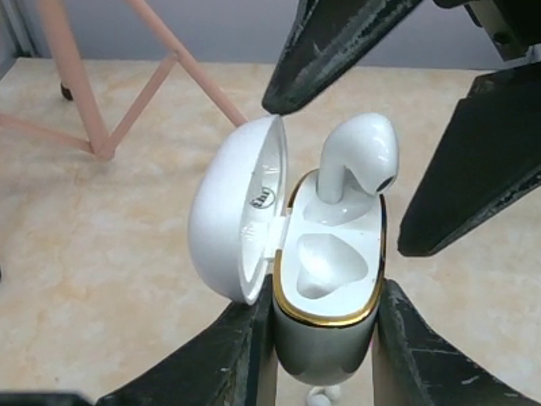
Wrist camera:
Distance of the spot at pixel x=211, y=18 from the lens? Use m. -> 0.809 m.
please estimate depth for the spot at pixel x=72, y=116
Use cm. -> 73.4 cm.
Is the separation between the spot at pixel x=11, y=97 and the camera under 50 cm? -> No.
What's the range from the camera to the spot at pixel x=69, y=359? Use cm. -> 48.8 cm.
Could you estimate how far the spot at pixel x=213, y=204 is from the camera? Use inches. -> 4.4 in.
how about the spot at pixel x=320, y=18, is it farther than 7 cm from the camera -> Yes.
